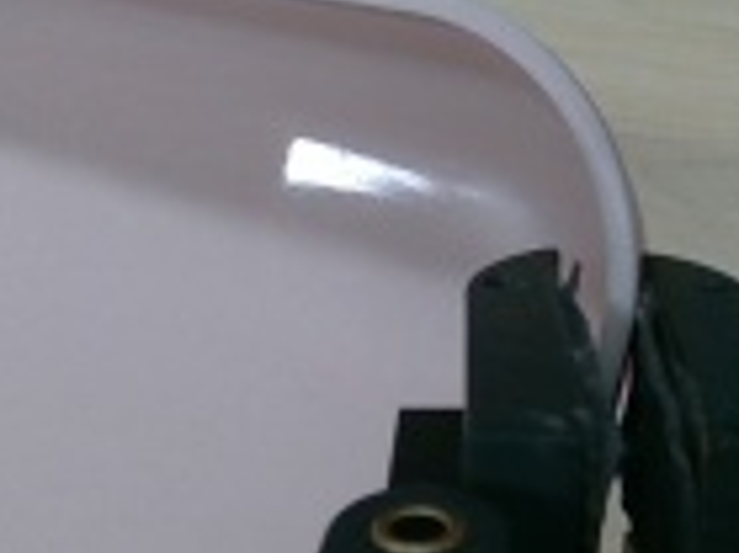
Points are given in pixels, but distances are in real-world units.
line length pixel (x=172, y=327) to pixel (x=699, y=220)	6 inches.
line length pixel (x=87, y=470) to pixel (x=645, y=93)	8 inches.
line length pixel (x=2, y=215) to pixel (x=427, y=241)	3 inches.
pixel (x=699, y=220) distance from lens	12 inches.
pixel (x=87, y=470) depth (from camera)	7 inches.
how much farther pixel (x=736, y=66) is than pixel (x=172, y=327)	5 inches.
